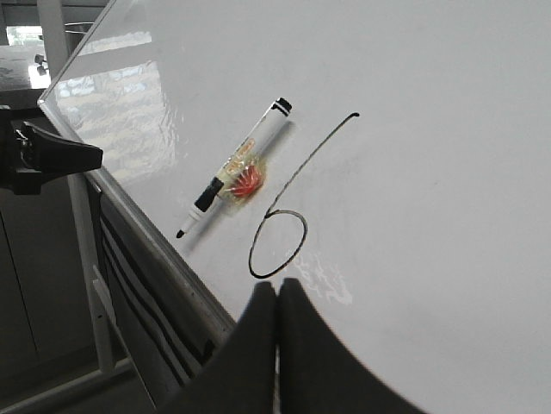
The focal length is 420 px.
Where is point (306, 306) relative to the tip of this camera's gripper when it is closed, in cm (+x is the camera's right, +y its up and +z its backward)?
(0.6, 0.7, 2.2)

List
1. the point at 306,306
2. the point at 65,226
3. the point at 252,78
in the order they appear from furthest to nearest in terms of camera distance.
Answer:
1. the point at 65,226
2. the point at 252,78
3. the point at 306,306

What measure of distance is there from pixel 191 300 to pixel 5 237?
0.875 metres

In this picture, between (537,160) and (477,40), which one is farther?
(477,40)

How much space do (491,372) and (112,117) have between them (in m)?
0.539

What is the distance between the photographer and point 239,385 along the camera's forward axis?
0.067 metres

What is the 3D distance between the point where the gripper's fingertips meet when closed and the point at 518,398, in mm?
139

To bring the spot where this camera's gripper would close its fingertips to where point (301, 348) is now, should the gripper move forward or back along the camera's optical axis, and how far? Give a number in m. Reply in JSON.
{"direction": "back", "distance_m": 0.039}

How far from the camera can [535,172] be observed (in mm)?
220

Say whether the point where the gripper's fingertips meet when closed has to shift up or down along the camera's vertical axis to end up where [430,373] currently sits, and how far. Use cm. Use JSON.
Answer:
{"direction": "down", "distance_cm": 5.6}

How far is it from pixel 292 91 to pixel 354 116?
7.7 cm

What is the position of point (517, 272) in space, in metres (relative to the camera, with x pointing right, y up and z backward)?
(0.116, -0.036, -0.207)

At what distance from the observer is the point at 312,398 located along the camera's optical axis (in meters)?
0.063

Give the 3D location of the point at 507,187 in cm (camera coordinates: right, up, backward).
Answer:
(12.1, 0.6, -22.5)

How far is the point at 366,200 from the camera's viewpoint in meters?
0.274

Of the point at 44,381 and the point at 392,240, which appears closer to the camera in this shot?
the point at 392,240

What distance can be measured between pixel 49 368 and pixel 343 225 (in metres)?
1.211

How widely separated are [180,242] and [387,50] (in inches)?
9.12

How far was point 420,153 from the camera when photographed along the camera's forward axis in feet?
0.866

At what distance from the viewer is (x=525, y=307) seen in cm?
20.0

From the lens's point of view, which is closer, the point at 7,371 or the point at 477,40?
the point at 477,40

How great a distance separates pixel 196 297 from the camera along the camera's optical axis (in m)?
0.324

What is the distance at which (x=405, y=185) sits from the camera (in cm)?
26.1

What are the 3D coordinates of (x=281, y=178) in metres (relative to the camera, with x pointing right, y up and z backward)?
(0.002, 0.016, -0.330)

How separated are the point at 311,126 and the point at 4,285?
3.312ft

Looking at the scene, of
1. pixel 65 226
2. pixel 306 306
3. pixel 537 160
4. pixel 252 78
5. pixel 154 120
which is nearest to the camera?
pixel 306 306

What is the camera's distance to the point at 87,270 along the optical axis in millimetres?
1020
